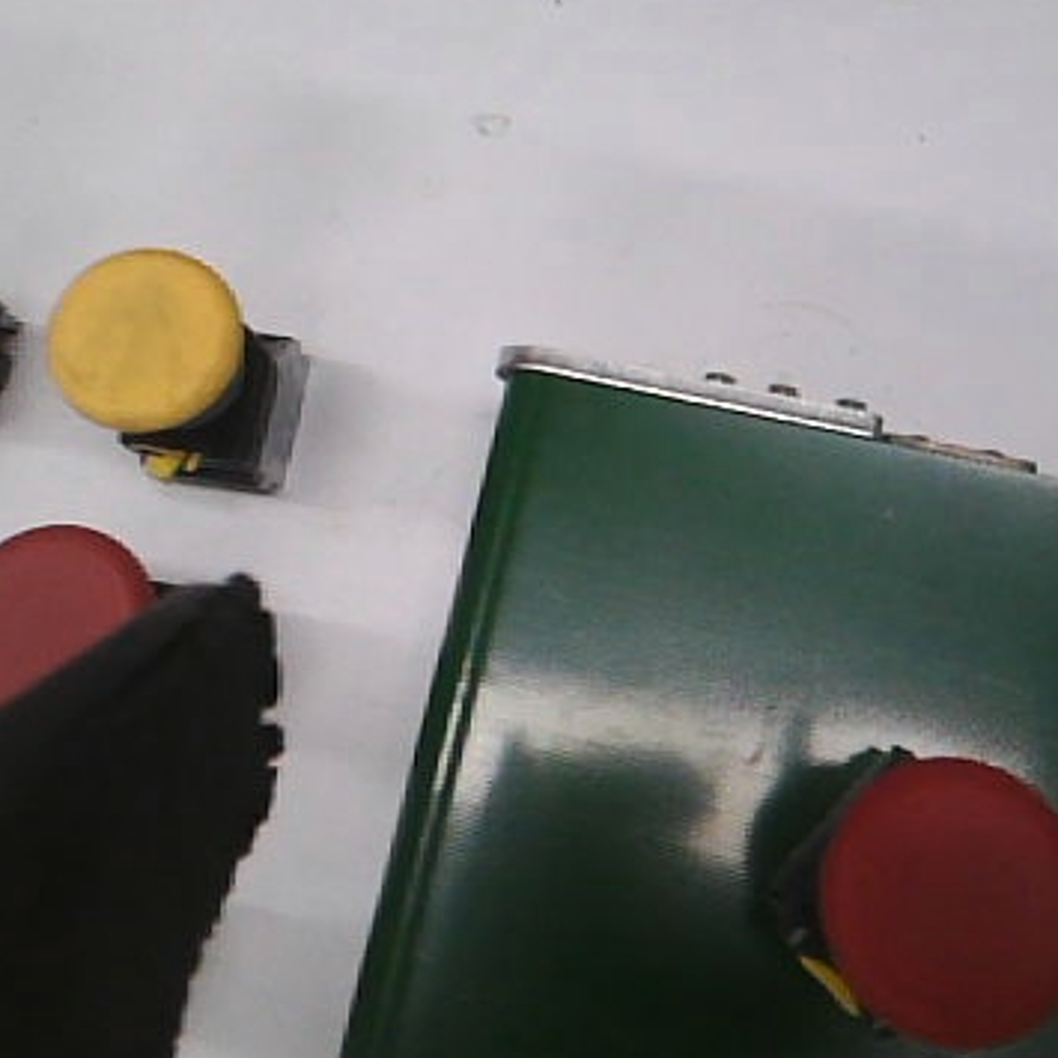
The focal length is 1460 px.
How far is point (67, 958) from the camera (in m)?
0.09
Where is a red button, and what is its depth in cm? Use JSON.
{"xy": [958, 898], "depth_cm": 20.8}
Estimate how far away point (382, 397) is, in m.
0.36
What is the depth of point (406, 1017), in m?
0.27
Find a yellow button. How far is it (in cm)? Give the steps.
Position in the image: (144, 335)
Edge pixels: (49, 339), (242, 339)
Size in the image = 242 - 49 = 193 px
True size ≈ 3.7 cm
Distance = focal length × true size / size in the image = 1460 × 3.7 / 193 = 28.0 cm
